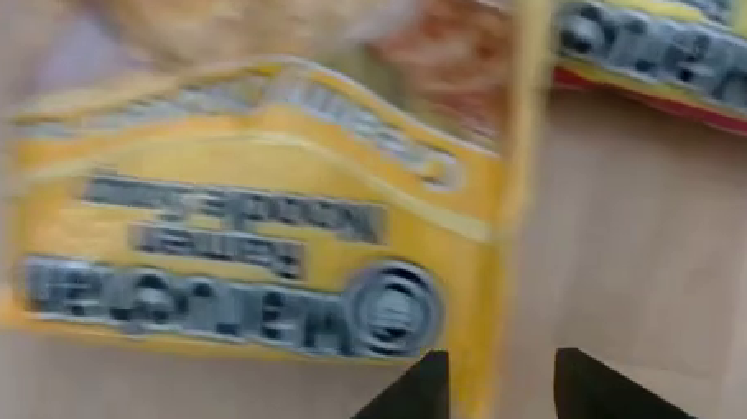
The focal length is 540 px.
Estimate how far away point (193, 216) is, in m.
0.116
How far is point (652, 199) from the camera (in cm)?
14.8
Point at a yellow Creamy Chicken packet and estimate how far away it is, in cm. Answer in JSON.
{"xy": [275, 127], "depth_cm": 11.3}
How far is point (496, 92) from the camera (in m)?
0.115
